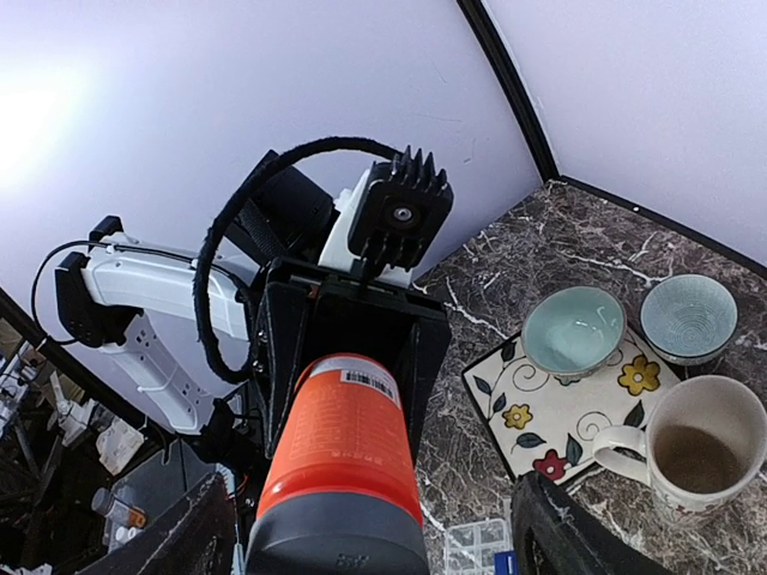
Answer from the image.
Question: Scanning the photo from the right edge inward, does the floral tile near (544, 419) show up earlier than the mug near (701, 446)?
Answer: no

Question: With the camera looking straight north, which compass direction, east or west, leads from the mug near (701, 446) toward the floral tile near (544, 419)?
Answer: west

